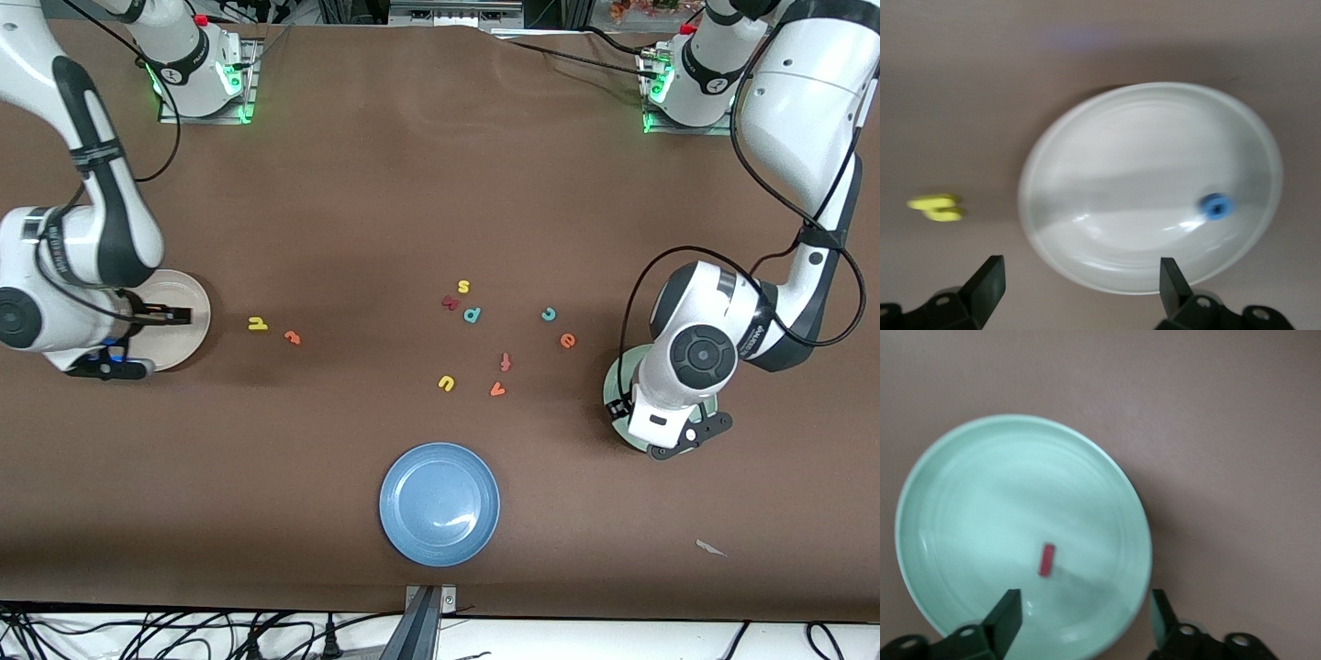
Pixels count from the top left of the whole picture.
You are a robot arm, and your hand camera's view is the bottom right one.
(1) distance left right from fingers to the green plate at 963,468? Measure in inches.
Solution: 3.9 in to the left.
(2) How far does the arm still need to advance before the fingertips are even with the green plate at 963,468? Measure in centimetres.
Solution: Looks like 4.9 cm.
